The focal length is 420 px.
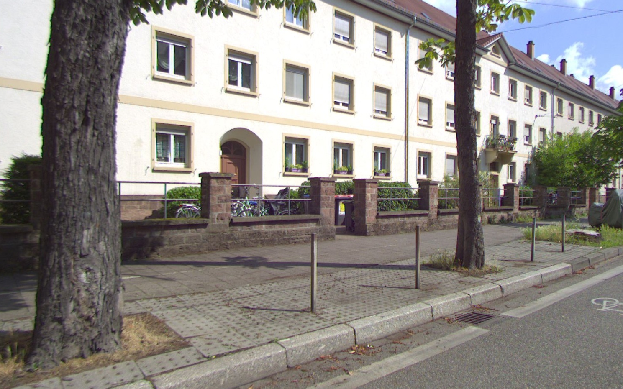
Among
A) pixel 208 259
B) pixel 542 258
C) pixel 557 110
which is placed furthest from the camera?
pixel 557 110

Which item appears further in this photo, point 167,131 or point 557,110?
point 557,110

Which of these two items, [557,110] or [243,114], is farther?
[557,110]

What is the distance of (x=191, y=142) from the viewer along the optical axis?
14.8 metres

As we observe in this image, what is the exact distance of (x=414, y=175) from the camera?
22651 mm

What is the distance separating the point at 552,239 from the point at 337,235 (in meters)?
5.88

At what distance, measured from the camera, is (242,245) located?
30.2ft

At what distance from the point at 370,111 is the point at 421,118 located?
4582mm

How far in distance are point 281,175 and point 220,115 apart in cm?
341

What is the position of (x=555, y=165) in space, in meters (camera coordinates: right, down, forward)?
(18.25, -2.07, 30.52)

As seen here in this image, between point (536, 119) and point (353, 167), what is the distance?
2073cm

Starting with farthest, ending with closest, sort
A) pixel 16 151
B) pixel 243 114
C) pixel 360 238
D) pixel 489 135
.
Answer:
1. pixel 489 135
2. pixel 243 114
3. pixel 16 151
4. pixel 360 238

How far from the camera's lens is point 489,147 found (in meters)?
27.3

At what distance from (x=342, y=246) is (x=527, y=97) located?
2809 centimetres

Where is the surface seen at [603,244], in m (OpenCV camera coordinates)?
(7.41, 1.21, 10.32)

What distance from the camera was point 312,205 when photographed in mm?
10995

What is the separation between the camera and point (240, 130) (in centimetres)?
1614

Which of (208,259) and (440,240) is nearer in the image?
(208,259)

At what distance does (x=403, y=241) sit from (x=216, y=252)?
488 cm

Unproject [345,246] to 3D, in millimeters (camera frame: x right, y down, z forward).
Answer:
(789, 1169, 9622)

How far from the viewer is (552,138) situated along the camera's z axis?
104ft

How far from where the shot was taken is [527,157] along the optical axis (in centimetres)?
3144

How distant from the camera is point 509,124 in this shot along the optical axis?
2963 centimetres
